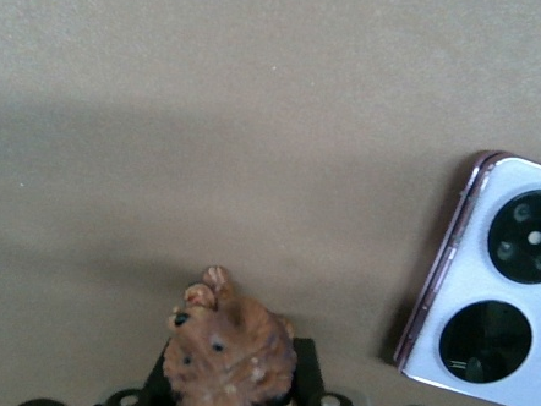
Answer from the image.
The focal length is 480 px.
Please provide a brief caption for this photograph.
Brown figurine and smartphone-like device
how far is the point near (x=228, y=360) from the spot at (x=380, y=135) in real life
Just about 0.091m.
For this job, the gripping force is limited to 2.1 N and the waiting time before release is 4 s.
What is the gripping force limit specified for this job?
The gripping force limit is 2.1 N.
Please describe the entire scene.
A brown, animal-like figurine appears at the bottom of the view, with black gripper parts on either side of it. On the right, partly out of frame, lies a pale device resembling a smartphone, with two large black circles on its upper face. Both are seen against a plain tan surface with soft shadows.
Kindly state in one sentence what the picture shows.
The picture shows a brown animal-like figurine near black gripper parts and a pale, smartphone-like device against a plain tan background.
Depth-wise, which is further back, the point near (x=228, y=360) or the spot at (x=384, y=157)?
The spot at (x=384, y=157) sits farther back.
